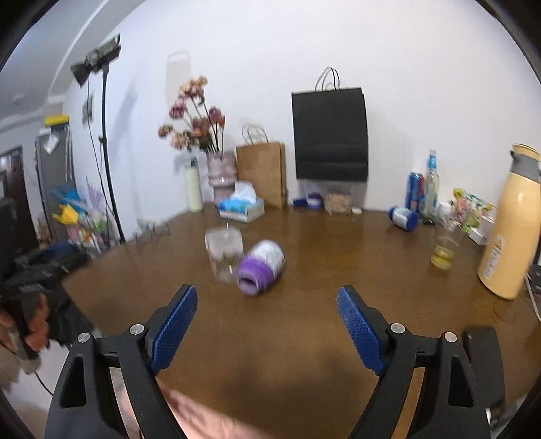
Question: With pixel x growing to the right, is the x of the cup minus the x of the purple pill bottle near 262,265 negative or positive?
Answer: positive

Question: If the purple pill bottle near 262,265 should be pushed away from the cup, do the fingers go on its left or right side in the camera image?
Answer: right

